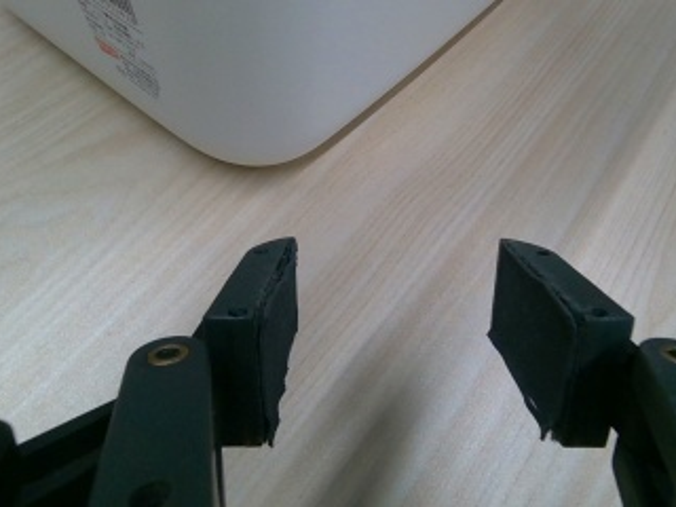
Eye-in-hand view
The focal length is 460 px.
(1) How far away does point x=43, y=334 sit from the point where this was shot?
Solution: It's 0.129 m away.
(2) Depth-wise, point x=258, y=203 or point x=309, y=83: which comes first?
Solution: Should be point x=309, y=83.
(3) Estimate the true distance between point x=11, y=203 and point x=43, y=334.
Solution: About 0.048 m.
